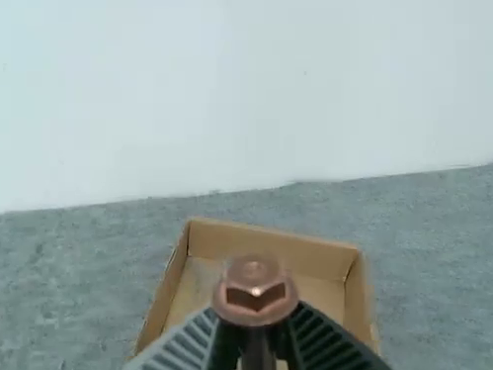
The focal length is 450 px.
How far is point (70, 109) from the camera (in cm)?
45.0
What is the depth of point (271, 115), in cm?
55.6
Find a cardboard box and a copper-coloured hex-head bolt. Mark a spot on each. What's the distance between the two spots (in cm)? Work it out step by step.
Cardboard box: pixel (327, 269), depth ≈ 47.0 cm
Copper-coloured hex-head bolt: pixel (254, 293), depth ≈ 10.7 cm
Difference in the image plane ≈ 5.7 cm
Depth difference = 47.0 - 10.7 = 36.3 cm
Straight-line distance = √(difference in the image plane² + depth difference²) = √(5.7² + 36.3²) = 36.7 cm
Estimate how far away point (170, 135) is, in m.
0.522
